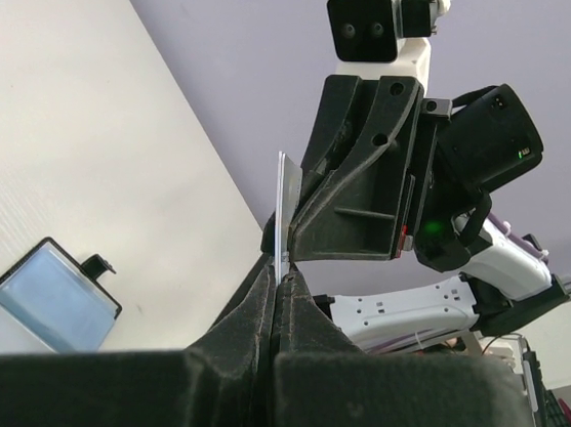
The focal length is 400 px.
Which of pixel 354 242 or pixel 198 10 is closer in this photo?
pixel 354 242

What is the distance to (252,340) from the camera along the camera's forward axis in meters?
0.082

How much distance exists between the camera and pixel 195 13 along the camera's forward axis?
0.747m

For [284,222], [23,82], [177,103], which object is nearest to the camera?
[284,222]

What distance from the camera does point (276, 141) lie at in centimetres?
78.7

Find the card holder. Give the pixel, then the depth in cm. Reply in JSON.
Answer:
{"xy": [44, 309], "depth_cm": 34.6}

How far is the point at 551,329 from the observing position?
226.3cm

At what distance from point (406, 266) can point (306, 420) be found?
0.823m

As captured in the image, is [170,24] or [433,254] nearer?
[433,254]

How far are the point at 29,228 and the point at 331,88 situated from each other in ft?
1.034

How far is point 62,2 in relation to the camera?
1.872 feet

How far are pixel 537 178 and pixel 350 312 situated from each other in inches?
17.26

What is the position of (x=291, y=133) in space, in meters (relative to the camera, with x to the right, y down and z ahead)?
(0.012, -0.152, 0.774)

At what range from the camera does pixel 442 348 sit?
836mm

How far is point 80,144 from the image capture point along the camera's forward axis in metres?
0.484

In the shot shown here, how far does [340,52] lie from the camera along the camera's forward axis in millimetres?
258

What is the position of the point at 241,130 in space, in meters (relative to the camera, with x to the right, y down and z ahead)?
(-0.085, -0.162, 0.797)

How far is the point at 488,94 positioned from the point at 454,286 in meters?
0.327
